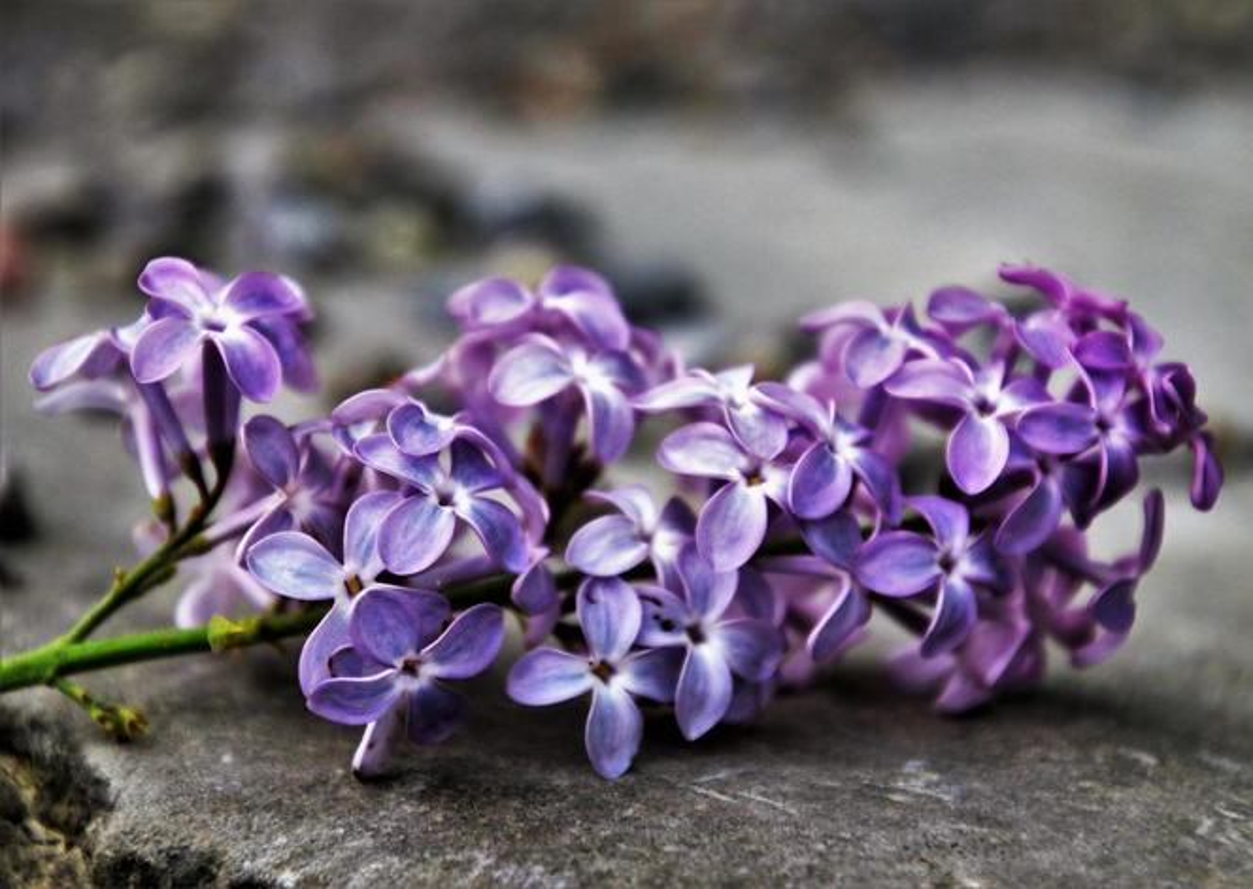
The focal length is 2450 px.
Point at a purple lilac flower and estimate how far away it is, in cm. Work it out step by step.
Location: (602, 674)
Endpoints: (601, 578), (604, 776)
Span in the image = √((604 - 601)² + (776 - 578)²) = 198 px
Physical span ≈ 1.9 cm
Depth = focal length · physical span / span in the image = 2450 · 1.9 / 198 = 23.5 cm
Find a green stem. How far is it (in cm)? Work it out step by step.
Location: (144, 570)
Endpoints: (53, 642), (223, 486)
Span in the image = √((223 - 53)² + (642 - 486)²) = 231 px
Physical span ≈ 2.3 cm
Depth = focal length · physical span / span in the image = 2450 · 2.3 / 231 = 24.4 cm
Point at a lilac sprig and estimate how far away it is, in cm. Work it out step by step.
Location: (633, 561)
Endpoints: (57, 410), (1218, 495)
Span in the image = √((1218 - 57)² + (495 - 410)²) = 1164 px
Physical span ≈ 11.5 cm
Depth = focal length · physical span / span in the image = 2450 · 11.5 / 1164 = 24.2 cm
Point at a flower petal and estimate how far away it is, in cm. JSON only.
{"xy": [395, 621], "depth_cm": 22.7}
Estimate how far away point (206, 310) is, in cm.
24.0
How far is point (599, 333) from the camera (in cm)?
25.3
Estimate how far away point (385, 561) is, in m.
0.23
